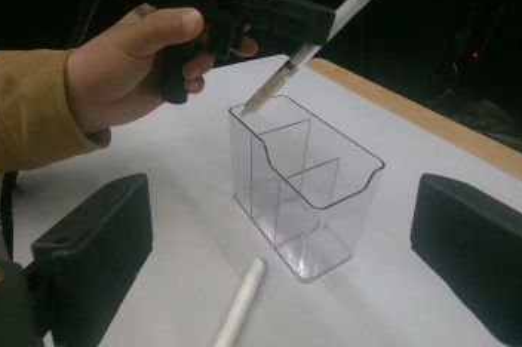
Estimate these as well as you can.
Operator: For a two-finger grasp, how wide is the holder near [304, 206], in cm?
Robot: Somewhere near 13.0cm.
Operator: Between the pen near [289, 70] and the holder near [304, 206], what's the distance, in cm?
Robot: My estimate is 10.5cm.
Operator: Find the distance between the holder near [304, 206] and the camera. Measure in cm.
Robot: The depth is 21.7cm.
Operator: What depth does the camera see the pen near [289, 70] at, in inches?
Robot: I'd say 9.7in.
